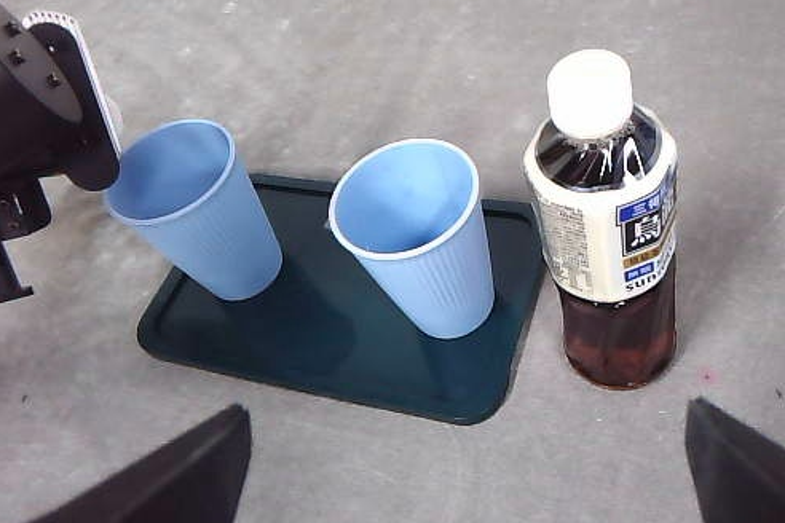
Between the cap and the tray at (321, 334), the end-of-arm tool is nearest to the cap.
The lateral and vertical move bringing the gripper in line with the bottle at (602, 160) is 5 centimetres right and 1 centimetre up.
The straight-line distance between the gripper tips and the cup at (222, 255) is 37 centimetres.
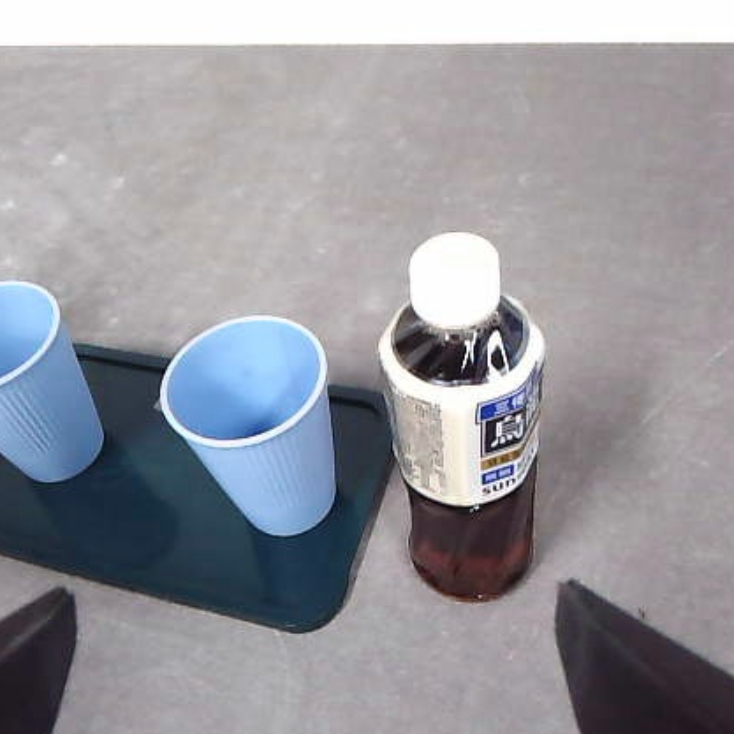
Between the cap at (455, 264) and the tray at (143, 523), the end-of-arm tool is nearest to the cap.
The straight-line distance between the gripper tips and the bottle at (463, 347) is 18 centimetres.
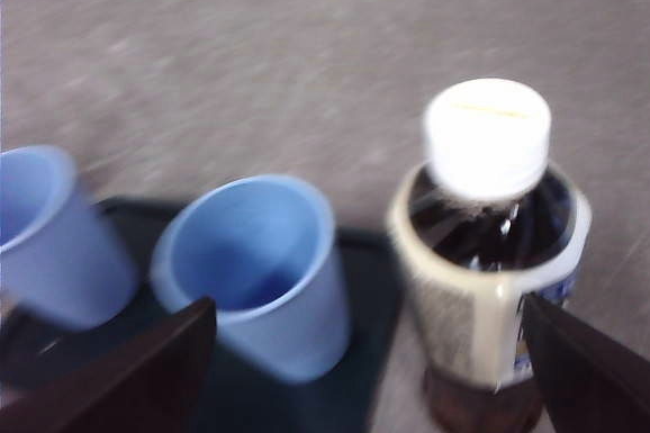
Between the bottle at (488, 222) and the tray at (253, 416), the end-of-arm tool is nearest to the bottle.
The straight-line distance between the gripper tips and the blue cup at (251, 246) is 18 centimetres.
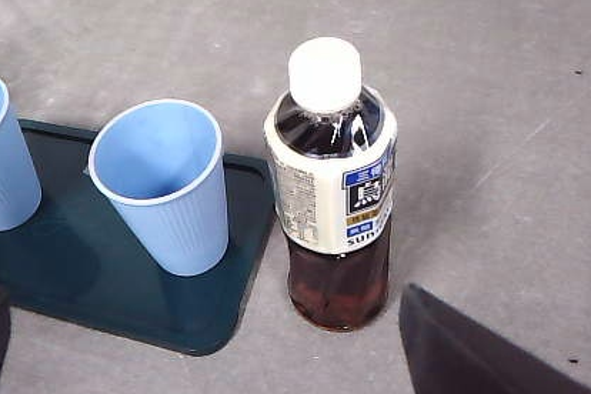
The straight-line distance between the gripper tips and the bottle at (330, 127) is 18 centimetres.
